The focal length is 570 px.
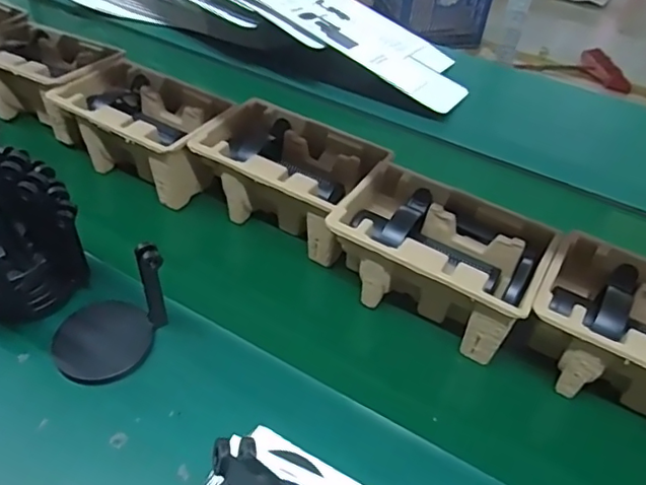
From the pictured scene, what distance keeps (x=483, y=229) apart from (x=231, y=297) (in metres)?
0.37

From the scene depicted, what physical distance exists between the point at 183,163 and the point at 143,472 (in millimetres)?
380

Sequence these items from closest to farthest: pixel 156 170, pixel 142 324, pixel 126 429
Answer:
pixel 126 429, pixel 142 324, pixel 156 170

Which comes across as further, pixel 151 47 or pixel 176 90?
pixel 151 47

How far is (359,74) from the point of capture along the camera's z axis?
105.4 centimetres

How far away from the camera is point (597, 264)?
0.61 m

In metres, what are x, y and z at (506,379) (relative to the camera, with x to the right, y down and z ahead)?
(0.200, 0.150, 0.621)

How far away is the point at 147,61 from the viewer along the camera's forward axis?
4.570 feet

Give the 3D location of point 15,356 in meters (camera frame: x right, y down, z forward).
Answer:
(-0.314, 0.117, 0.576)

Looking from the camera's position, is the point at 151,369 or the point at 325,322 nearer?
the point at 151,369

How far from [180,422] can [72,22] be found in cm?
114.3

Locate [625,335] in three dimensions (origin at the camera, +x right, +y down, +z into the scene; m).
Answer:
(0.285, 0.087, 0.537)

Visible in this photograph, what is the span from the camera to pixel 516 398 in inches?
24.42

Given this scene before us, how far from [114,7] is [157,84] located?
1.770ft

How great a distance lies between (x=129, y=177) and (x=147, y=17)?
0.53m

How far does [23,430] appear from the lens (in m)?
0.52

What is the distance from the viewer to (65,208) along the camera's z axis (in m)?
0.57

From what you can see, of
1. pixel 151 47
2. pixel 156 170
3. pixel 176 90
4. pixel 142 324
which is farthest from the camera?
pixel 151 47

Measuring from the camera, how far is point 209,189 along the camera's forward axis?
0.79 meters

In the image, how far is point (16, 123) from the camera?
89.8 cm

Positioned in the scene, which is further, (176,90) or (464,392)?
(176,90)

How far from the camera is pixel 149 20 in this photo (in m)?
1.21

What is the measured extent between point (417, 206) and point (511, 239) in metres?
0.11
